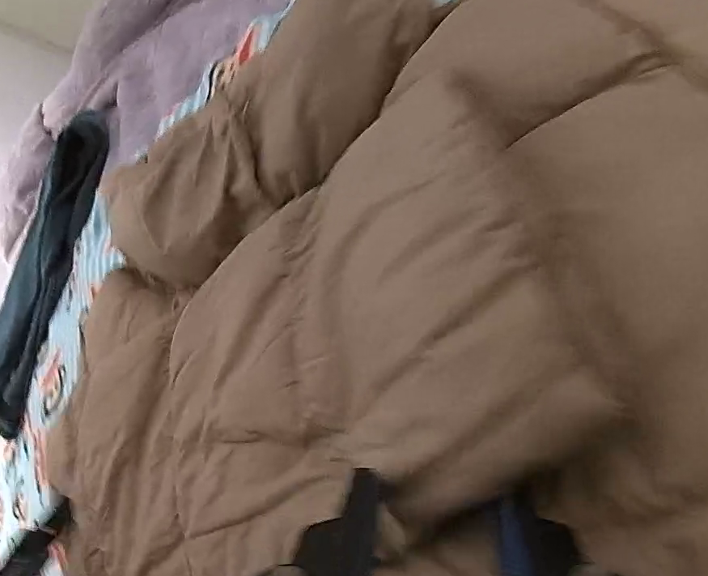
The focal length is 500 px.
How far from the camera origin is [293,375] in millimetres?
150

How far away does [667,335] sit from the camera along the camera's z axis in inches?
3.84

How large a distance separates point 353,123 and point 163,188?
10.6 cm

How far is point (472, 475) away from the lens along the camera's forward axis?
0.323 ft

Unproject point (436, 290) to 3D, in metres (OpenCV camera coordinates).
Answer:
(0.018, 0.000, 0.110)

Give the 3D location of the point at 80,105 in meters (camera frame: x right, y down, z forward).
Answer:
(-0.430, -0.292, 0.658)

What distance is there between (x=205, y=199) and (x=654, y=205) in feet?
0.57

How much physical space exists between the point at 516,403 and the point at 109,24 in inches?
28.81

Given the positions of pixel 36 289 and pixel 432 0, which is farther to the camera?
pixel 36 289

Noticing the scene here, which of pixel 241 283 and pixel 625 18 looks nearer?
pixel 625 18

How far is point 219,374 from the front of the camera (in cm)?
17.2

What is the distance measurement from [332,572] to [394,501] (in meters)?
0.04

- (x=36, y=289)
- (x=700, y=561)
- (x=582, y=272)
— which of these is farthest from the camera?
(x=36, y=289)

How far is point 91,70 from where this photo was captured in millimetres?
627

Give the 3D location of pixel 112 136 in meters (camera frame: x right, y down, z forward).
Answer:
(-0.289, -0.185, 0.525)

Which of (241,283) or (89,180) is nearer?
(241,283)

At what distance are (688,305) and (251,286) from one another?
5.38 inches

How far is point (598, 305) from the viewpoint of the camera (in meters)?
0.11

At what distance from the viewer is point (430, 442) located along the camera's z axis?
103 millimetres

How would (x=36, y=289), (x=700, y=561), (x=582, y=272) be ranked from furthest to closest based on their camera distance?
(x=36, y=289) > (x=582, y=272) > (x=700, y=561)

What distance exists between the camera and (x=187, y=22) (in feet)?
1.60

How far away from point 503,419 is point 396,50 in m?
0.14

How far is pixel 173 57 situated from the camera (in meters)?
0.47
